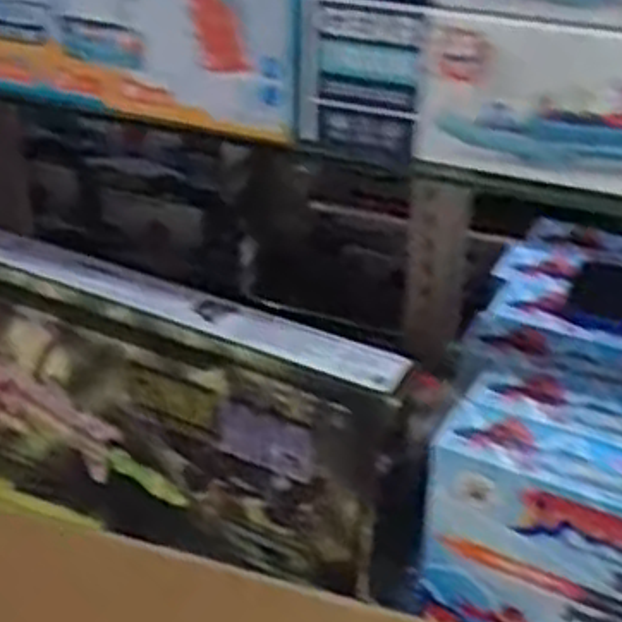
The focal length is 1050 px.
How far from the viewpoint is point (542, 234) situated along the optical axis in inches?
34.33

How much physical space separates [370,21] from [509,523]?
338mm

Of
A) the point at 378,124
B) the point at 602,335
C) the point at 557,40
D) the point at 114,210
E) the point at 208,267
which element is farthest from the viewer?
the point at 114,210

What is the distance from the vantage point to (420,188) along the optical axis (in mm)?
883

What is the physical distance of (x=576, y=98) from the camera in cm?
49.3

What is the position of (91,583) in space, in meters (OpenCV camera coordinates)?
(-0.160, 0.200, 0.764)

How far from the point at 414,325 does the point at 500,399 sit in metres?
0.231

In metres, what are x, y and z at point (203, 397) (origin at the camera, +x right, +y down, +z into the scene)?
(-0.078, 0.063, 0.763)

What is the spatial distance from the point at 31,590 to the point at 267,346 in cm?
25.1

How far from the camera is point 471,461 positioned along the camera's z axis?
677 mm

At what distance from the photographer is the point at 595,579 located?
2.216 feet

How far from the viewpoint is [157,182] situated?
1058 millimetres

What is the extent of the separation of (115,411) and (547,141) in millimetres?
426

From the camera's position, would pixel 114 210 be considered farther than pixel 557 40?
Yes

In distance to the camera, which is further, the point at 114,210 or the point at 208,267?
the point at 114,210

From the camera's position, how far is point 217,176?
100.4 cm

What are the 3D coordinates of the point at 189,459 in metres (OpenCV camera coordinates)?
(-0.093, 0.114, 0.806)

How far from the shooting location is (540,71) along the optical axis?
1.627 ft

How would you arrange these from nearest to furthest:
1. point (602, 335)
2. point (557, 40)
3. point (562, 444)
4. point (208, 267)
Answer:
1. point (557, 40)
2. point (562, 444)
3. point (602, 335)
4. point (208, 267)

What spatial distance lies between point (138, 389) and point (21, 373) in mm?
113

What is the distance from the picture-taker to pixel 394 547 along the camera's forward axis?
821mm

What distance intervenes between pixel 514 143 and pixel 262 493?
36.9cm

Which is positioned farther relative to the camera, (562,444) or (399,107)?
(562,444)
